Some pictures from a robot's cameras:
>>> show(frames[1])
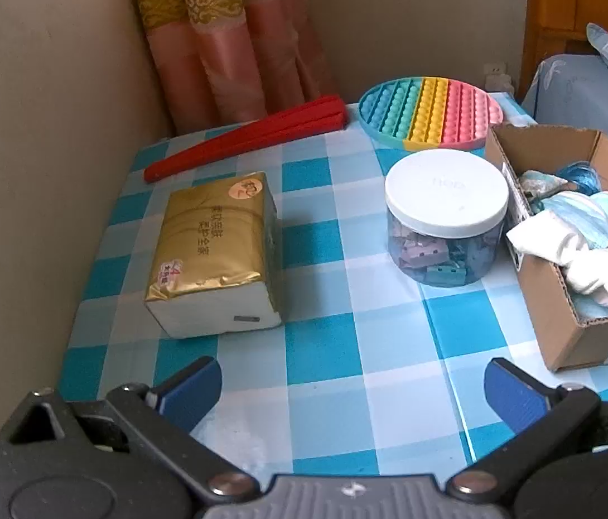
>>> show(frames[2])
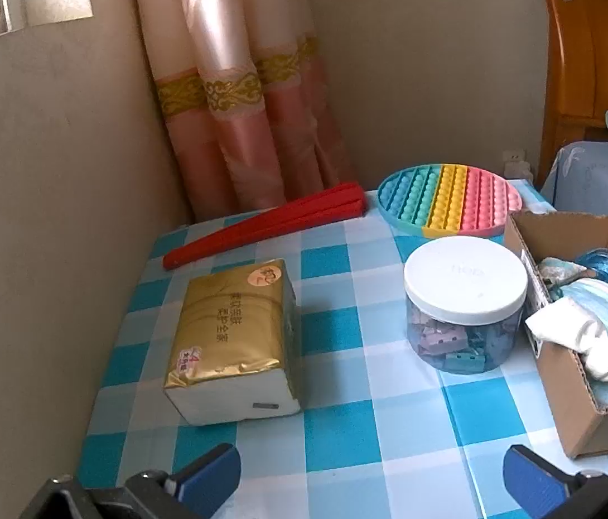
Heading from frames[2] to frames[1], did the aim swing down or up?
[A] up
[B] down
B
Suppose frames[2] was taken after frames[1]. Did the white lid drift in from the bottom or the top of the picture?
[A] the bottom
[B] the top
B
